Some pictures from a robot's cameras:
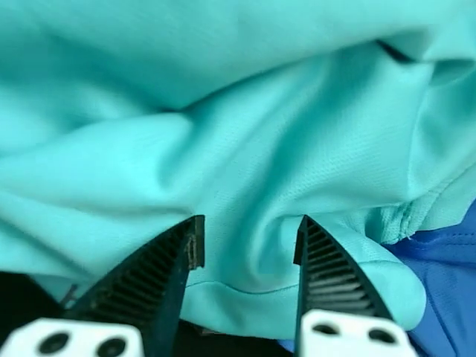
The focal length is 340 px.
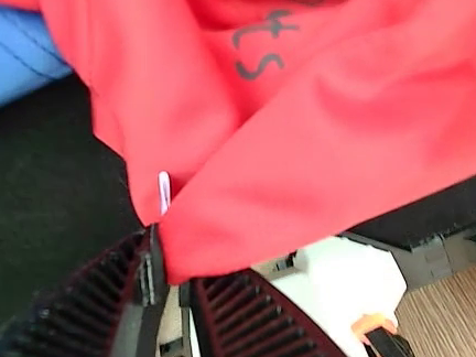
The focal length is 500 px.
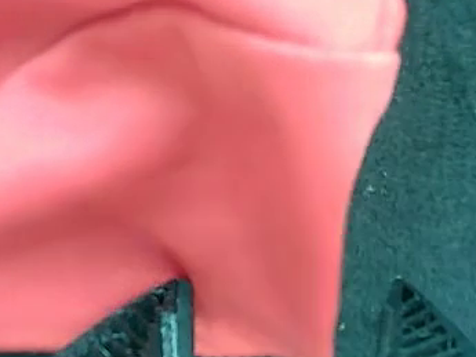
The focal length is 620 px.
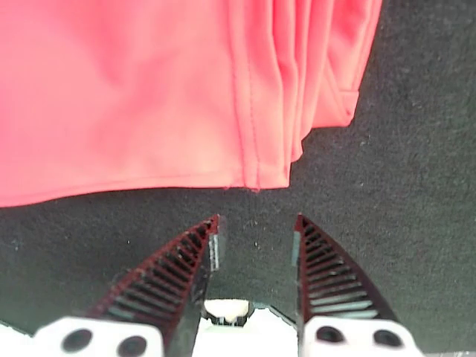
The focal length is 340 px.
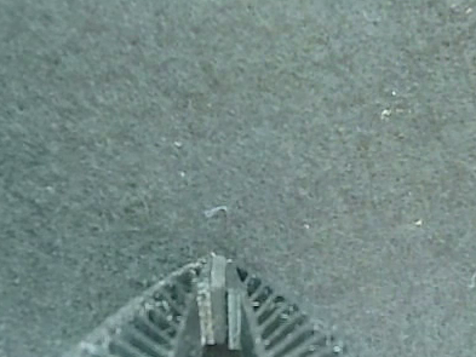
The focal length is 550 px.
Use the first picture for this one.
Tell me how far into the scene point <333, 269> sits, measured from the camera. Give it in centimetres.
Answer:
9.6 centimetres
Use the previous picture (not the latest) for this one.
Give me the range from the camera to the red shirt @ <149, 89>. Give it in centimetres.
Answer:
14.7 centimetres
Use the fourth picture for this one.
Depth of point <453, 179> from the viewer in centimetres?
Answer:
16.7 centimetres
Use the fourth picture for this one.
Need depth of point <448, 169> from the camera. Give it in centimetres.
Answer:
16.3 centimetres
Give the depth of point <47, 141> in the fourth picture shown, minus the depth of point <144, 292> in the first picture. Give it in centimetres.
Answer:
7.4 centimetres
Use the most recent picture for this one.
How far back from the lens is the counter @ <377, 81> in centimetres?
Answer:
12.6 centimetres
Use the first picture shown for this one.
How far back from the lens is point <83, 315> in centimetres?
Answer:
8.2 centimetres
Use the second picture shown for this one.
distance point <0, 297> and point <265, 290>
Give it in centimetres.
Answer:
14.1 centimetres
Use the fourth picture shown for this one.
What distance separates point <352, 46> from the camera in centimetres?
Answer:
12.5 centimetres
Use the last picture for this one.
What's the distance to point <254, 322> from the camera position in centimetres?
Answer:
10.4 centimetres
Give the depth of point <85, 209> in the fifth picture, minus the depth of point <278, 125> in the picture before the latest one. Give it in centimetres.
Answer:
-2.1 centimetres
